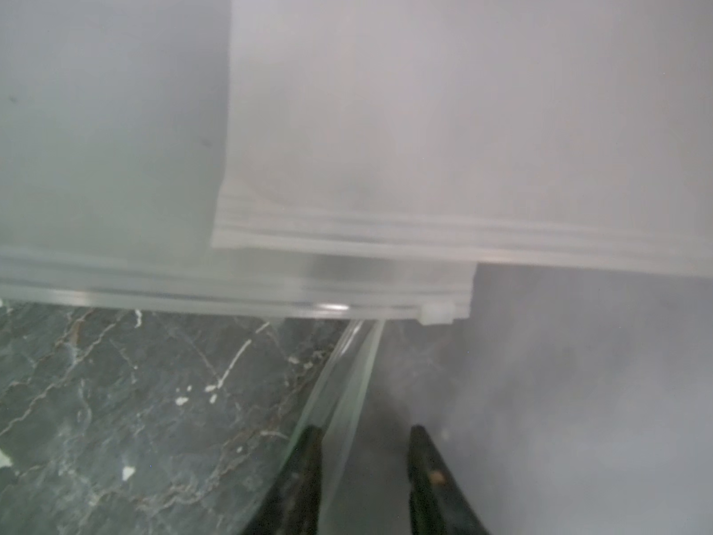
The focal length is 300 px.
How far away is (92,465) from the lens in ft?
0.34

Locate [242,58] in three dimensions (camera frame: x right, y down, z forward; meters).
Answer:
(-0.035, -0.060, 0.094)

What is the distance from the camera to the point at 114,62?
0.313 ft

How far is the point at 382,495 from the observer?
0.310ft

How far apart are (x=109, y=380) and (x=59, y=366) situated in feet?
0.06

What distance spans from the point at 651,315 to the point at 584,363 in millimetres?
26

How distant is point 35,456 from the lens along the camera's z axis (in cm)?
10.5

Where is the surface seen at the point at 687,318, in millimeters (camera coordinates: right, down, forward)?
(107, 15, 92)

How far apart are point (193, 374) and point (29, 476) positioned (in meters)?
0.06

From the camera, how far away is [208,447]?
101 mm

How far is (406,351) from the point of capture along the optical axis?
0.10 meters

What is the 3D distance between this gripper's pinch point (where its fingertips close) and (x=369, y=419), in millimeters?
5

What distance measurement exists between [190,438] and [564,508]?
0.396 ft

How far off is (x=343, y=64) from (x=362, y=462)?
0.12 metres

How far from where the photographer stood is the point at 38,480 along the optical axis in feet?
0.34

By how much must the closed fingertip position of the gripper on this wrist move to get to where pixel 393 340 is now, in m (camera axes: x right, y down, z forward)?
(0.008, -0.028, 0.006)

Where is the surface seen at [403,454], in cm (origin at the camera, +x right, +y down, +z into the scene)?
(1.5, 5.6, 9.6)

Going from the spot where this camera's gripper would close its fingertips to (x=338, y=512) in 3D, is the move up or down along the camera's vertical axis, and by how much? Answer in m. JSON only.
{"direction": "down", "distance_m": 0.022}

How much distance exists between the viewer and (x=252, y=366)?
104mm

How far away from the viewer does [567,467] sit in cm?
9.1

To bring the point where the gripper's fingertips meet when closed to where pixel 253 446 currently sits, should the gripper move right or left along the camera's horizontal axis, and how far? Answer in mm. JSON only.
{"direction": "left", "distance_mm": 38}

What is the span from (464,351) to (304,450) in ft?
0.19
